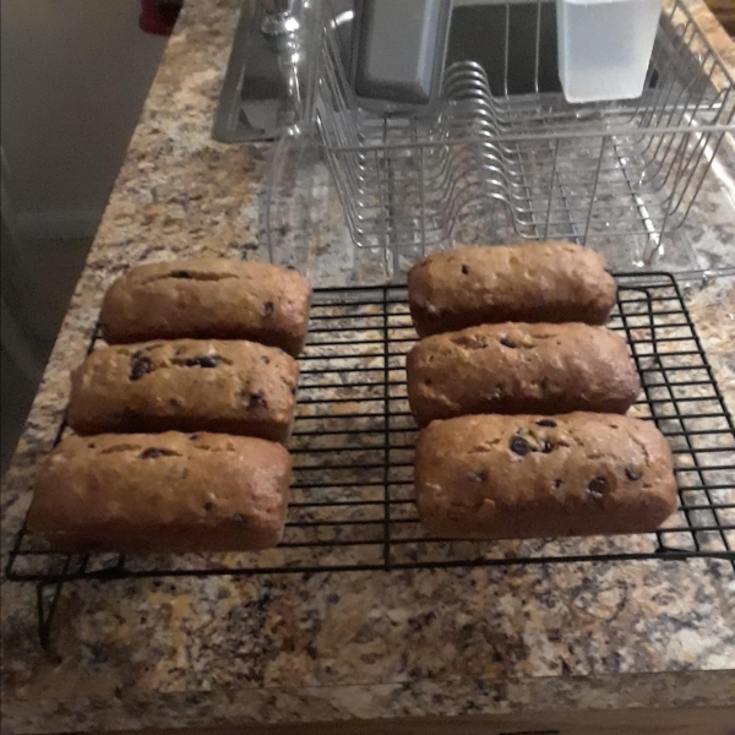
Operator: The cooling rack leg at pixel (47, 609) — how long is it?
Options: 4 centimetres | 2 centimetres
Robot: 4 centimetres
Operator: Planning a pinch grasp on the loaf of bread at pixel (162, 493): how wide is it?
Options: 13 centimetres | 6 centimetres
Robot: 6 centimetres
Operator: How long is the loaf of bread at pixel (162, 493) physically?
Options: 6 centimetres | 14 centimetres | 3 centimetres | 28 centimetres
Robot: 14 centimetres
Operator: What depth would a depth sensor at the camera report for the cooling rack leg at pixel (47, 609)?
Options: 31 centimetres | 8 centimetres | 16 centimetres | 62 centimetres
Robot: 62 centimetres
